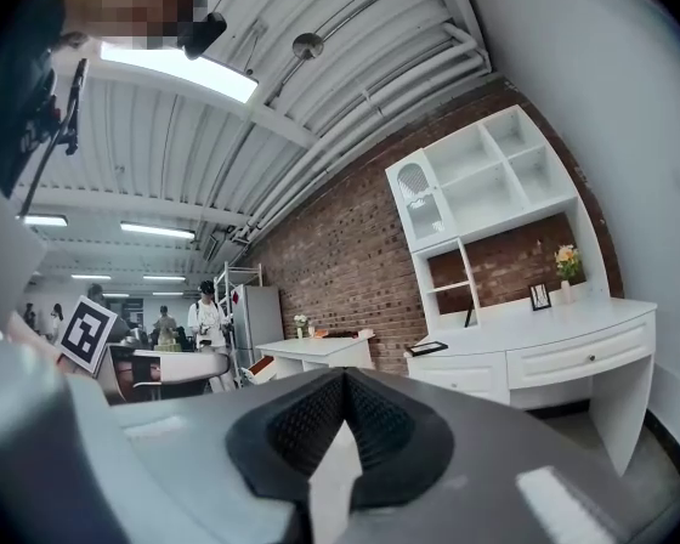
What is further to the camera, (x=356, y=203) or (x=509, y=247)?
(x=356, y=203)

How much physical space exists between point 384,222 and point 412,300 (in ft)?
2.284

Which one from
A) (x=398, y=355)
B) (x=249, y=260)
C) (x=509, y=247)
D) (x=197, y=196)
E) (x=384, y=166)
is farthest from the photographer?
(x=249, y=260)

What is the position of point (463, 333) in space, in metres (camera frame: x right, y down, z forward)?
(0.603, 0.299, 0.770)

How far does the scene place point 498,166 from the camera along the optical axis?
0.734 m

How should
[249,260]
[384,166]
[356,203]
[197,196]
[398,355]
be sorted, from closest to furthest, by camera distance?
[398,355] → [384,166] → [356,203] → [197,196] → [249,260]

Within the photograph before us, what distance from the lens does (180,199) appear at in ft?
7.073

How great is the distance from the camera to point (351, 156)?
176.4 centimetres

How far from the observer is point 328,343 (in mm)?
1464

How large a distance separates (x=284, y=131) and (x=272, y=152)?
1.526 feet

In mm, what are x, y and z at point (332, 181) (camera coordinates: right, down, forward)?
(-95, -1053, 2017)

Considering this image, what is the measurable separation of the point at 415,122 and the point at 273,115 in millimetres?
1317

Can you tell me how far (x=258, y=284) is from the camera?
10.232 feet

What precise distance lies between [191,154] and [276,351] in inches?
92.42

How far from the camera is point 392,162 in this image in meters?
1.494

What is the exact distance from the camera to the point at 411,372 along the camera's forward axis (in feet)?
2.254

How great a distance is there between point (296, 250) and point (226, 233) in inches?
72.20

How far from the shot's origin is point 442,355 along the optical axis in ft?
1.976

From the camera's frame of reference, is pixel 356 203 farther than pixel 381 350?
Yes

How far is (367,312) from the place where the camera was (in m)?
1.603

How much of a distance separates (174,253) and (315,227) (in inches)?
151.47

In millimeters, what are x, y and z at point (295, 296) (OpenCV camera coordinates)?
(-578, 323, 2346)

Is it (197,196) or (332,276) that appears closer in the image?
(332,276)
